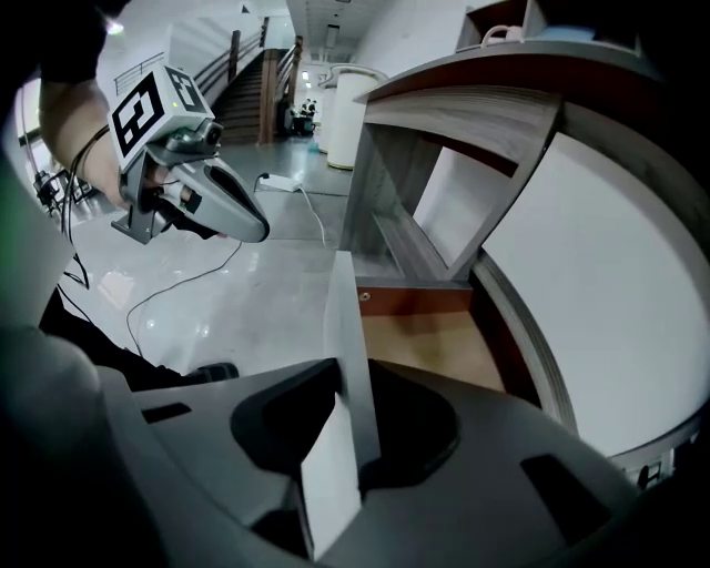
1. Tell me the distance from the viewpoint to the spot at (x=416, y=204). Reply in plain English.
In this image, the depth of the spot at (x=416, y=204) is roughly 0.744 metres.
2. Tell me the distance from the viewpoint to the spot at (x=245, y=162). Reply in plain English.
In this image, the depth of the spot at (x=245, y=162) is roughly 1.136 metres.
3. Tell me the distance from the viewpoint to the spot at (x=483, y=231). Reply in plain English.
In this image, the depth of the spot at (x=483, y=231) is roughly 0.129 metres.
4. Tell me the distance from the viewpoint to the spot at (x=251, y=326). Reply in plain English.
In this image, the depth of the spot at (x=251, y=326) is roughly 0.568 metres.
